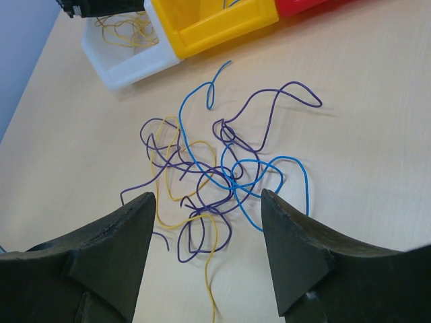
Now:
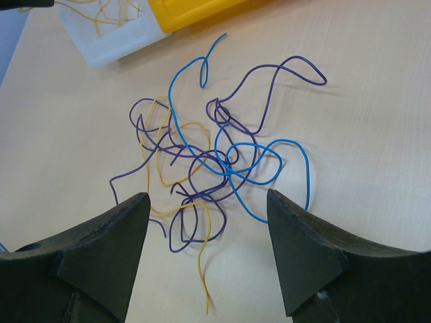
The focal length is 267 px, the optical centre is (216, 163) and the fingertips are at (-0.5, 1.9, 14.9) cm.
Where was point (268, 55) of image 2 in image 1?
[269, 80]
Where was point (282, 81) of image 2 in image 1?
[282, 103]
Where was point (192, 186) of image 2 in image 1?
[199, 199]
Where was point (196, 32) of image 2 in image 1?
[203, 60]
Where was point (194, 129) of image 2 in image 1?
[201, 147]
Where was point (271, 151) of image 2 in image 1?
[273, 167]
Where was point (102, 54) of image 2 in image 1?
[120, 78]
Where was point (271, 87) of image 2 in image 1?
[272, 109]
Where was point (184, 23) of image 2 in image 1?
[197, 50]
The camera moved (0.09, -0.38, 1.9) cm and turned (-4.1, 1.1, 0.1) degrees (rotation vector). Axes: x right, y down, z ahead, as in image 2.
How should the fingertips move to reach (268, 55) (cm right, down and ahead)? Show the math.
Same point in image 1: (269, 80)
Lens distortion: small
With the camera's turn undone = (269, 80) rotated by (4.1, -1.1, -0.1) degrees = (265, 59)
Shift in y = 59 − 55 = 4 px, too small to triangulate
Estimated depth ≈ 24.6 cm
Right of the camera ≈ 4.9 cm
Down from the camera ≈ -10.1 cm
Offset = (right, down, depth) − fingertips = (4.9, -10.1, 24.6) − (-0.5, 1.9, 14.9) = (5.4, -12.0, 9.7) cm
Between the fingers? no
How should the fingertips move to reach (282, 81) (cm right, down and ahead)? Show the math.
Same point in image 1: (282, 103)
Lens distortion: small
With the camera's turn undone = (282, 103) rotated by (4.1, -1.1, -0.1) degrees = (278, 83)
Shift in x = 278 − 282 = -4 px, too small to triangulate
Estimated depth ≈ 23.4 cm
Right of the camera = (x − centre x) × depth ÷ focal length = (282 − 216) × 23.4 ÷ 267 = 5.8 cm
Down from the camera = (y − centre y) × depth ÷ focal length = (81 − 163) × 23.4 ÷ 267 = -7.2 cm
Offset = (right, down, depth) − fingertips = (5.8, -7.2, 23.4) − (-0.5, 1.9, 14.9) = (6.3, -9.1, 8.5) cm
Between the fingers? no
